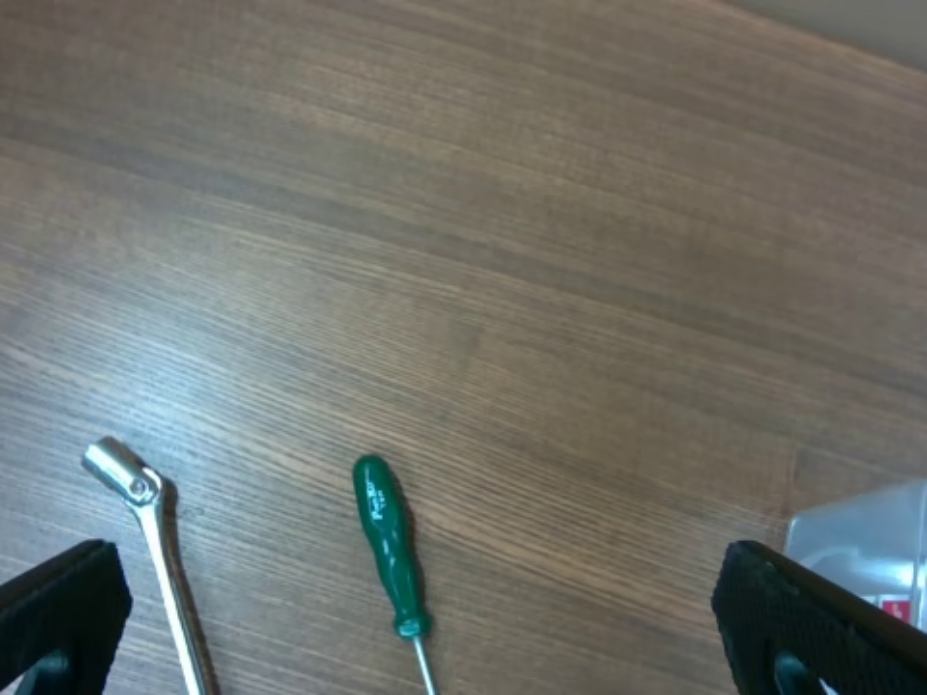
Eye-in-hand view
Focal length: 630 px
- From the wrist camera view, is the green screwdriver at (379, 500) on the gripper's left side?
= yes
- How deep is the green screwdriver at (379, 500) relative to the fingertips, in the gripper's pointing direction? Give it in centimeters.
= 13.2
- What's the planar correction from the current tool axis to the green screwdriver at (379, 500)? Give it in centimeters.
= left: 1.9 and down: 9.6
